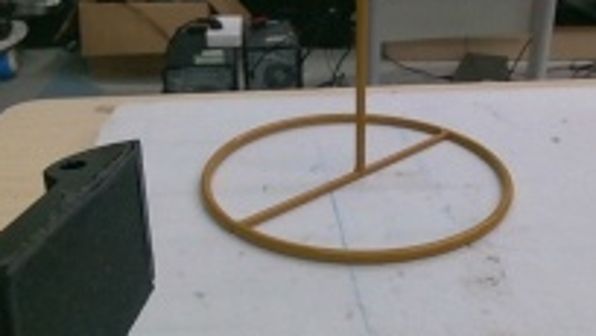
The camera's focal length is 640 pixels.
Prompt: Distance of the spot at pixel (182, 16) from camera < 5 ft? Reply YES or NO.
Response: NO

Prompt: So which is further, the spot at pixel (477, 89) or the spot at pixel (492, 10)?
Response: The spot at pixel (492, 10)

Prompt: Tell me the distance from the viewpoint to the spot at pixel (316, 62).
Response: 8.9 ft

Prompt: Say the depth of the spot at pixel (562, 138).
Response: 1.2 ft

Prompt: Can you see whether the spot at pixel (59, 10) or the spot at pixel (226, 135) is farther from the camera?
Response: The spot at pixel (59, 10)

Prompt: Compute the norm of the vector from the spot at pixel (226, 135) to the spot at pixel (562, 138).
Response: 0.7 ft

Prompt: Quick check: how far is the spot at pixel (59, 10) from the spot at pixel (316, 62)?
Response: 4.1 ft

